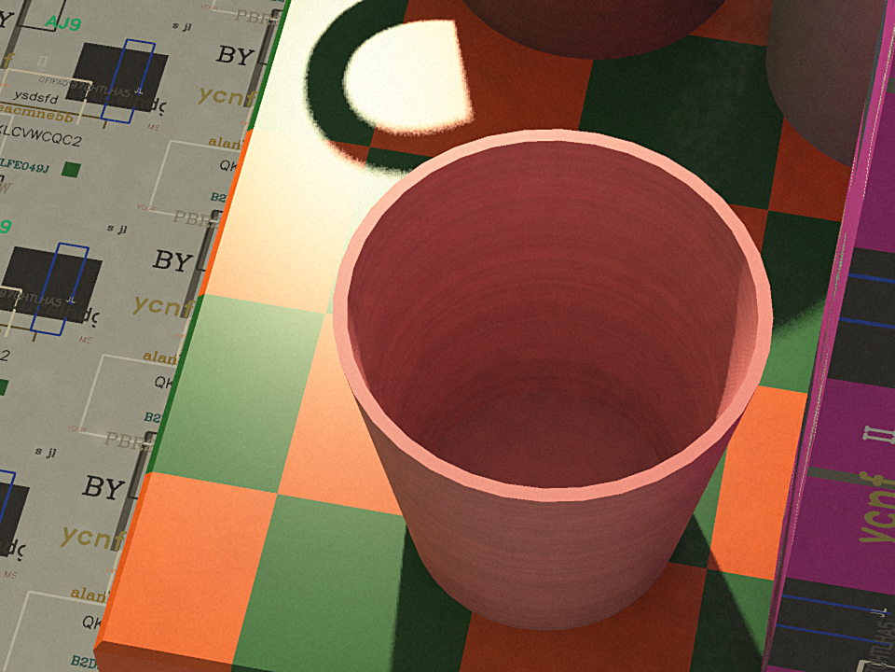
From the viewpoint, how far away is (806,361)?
662 mm

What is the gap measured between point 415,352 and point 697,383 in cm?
6.4

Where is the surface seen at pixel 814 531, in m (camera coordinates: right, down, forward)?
(0.069, 0.037, 0.514)

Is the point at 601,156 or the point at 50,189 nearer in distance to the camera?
the point at 601,156

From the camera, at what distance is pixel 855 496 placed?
50.0cm

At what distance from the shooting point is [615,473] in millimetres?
642

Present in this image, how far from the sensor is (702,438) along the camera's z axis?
1.808ft

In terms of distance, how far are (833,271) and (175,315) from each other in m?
1.190

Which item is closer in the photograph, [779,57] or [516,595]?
[516,595]

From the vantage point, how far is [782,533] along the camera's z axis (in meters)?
0.616

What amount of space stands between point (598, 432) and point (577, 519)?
0.095 metres

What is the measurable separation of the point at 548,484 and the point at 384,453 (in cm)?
8.1

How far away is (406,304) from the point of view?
1.987 feet

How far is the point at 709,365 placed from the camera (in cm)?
60.3

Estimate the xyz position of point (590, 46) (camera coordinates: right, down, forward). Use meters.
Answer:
(0.037, -0.075, 0.706)

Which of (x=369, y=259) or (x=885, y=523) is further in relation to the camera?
(x=369, y=259)

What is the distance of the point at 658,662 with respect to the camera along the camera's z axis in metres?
0.621

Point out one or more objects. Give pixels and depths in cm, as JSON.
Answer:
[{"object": "cup", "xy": [550, 364], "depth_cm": 64.6}]
